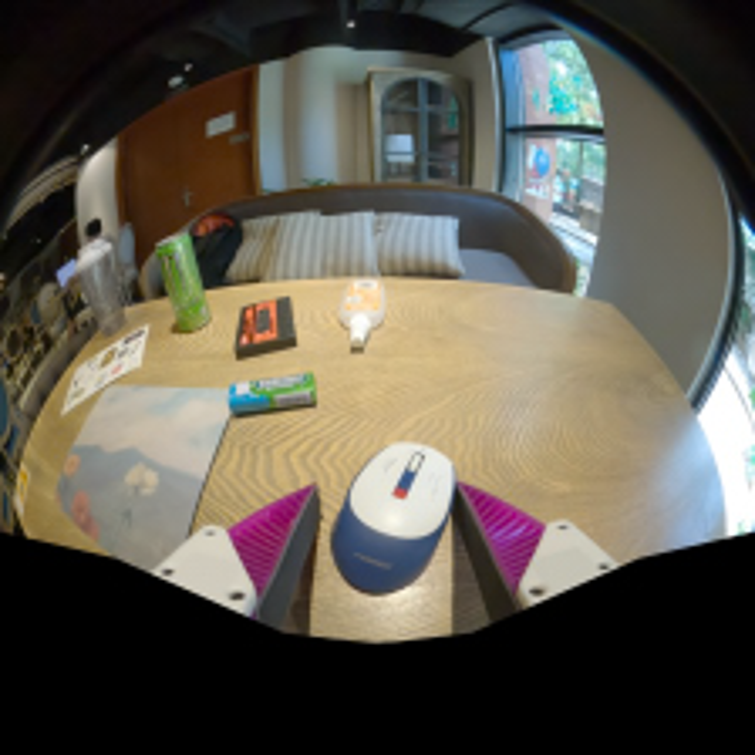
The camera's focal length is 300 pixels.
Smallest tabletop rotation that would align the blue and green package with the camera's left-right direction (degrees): 8
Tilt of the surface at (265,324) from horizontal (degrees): 1
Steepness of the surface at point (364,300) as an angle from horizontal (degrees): 4
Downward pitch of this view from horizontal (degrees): 41
